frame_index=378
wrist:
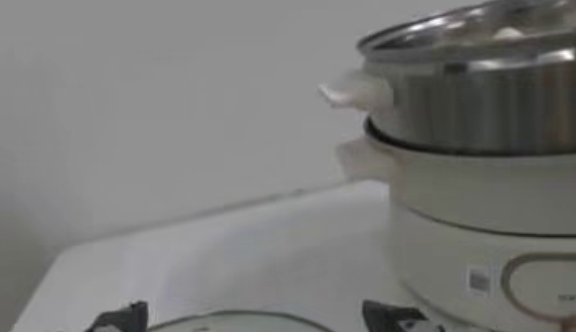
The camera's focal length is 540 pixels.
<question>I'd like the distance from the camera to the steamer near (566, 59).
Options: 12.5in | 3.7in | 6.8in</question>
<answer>12.5in</answer>
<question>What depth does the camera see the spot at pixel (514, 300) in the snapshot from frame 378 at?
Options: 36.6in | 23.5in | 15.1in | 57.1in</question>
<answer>15.1in</answer>
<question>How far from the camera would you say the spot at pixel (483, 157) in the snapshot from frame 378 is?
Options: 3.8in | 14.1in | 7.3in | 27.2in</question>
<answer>14.1in</answer>
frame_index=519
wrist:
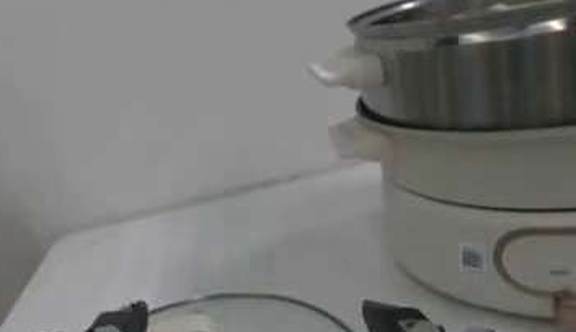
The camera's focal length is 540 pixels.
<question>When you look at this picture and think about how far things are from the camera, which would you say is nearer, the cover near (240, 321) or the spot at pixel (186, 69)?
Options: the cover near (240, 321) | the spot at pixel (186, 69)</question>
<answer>the cover near (240, 321)</answer>
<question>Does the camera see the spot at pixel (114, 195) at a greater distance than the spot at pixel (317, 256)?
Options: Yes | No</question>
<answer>Yes</answer>
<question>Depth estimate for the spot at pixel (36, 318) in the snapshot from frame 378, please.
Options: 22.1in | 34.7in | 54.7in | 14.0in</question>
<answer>22.1in</answer>
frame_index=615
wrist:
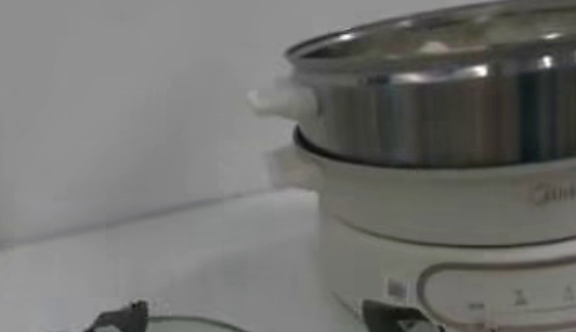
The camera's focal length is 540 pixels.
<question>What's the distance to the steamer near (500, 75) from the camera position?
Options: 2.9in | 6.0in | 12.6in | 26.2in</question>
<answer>12.6in</answer>
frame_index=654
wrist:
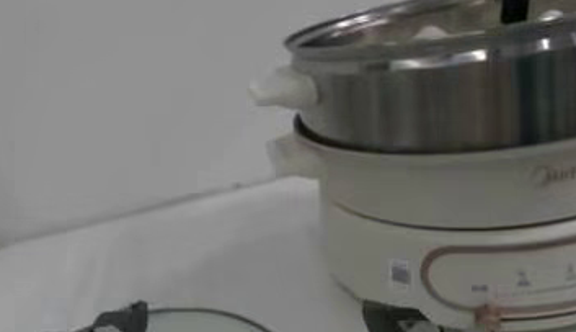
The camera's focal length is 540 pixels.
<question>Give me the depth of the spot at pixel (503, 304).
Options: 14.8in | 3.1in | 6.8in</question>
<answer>14.8in</answer>
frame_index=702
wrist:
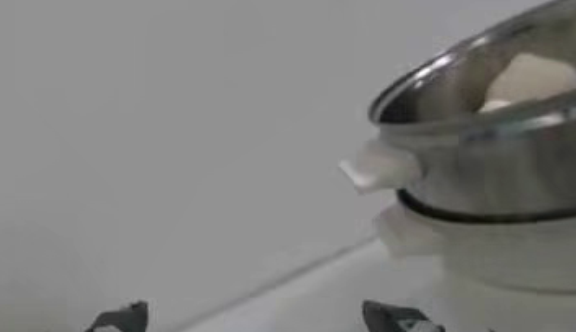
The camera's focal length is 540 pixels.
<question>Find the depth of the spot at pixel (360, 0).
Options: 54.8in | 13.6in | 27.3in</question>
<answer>27.3in</answer>
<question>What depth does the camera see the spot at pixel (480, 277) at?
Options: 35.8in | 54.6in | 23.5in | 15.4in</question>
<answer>15.4in</answer>
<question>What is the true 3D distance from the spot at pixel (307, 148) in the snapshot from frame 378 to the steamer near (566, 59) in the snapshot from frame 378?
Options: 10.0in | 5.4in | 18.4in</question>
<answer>18.4in</answer>
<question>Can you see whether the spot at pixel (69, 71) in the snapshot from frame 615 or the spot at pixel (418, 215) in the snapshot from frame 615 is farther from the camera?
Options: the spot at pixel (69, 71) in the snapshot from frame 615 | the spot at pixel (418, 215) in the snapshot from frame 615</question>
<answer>the spot at pixel (69, 71) in the snapshot from frame 615</answer>
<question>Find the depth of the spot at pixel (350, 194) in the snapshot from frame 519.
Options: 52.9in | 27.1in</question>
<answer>27.1in</answer>
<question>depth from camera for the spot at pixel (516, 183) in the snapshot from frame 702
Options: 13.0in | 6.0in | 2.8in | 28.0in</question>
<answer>13.0in</answer>
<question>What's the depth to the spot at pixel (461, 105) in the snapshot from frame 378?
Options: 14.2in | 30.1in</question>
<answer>14.2in</answer>
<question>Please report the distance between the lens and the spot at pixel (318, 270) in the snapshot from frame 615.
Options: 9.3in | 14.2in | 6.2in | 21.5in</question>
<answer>21.5in</answer>
